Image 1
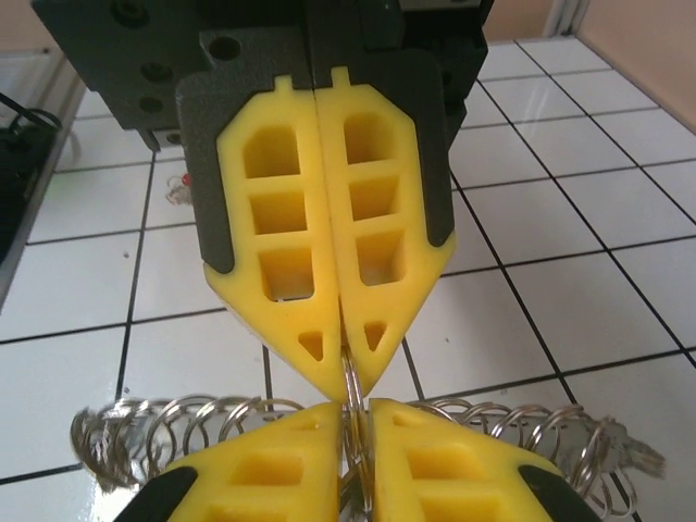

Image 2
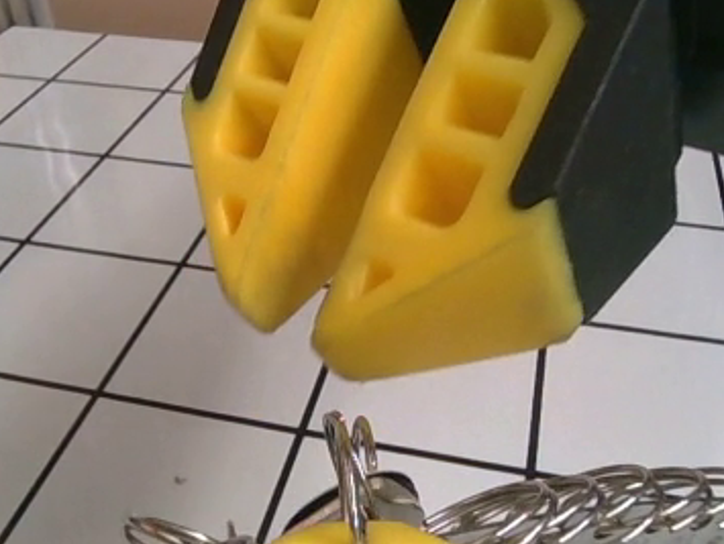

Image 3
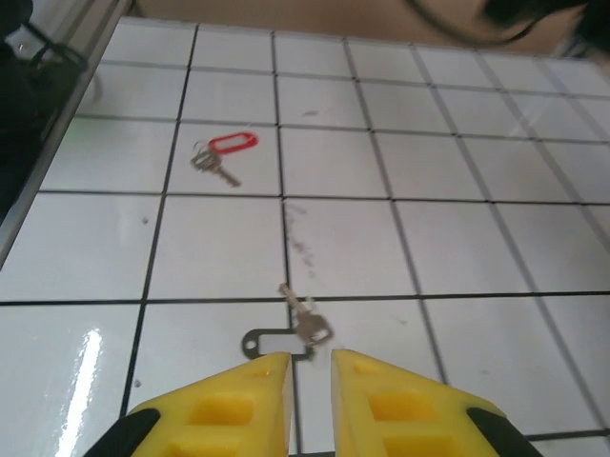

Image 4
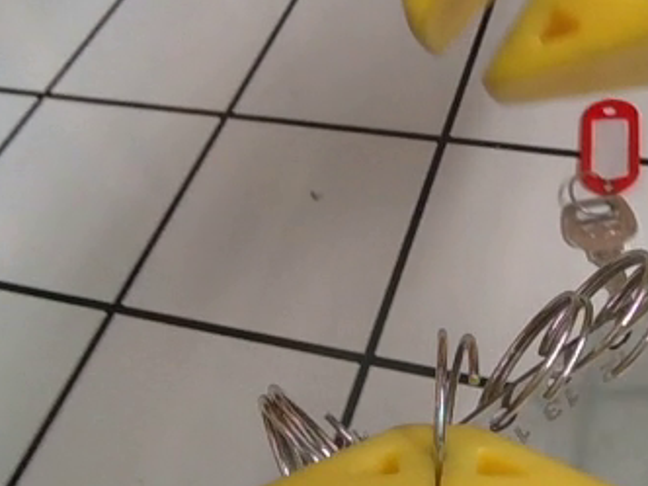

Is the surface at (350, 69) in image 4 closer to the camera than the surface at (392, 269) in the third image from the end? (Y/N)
N
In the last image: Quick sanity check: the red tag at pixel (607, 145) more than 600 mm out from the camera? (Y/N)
N
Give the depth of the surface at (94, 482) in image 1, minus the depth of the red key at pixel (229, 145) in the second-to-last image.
-110 mm
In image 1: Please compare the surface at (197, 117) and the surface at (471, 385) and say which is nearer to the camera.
the surface at (197, 117)
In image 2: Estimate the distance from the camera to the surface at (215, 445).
roughly 353 mm
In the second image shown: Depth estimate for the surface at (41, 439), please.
roughly 356 mm
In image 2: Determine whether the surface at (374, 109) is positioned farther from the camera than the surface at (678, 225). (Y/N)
N
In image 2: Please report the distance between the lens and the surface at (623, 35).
roughly 99 mm
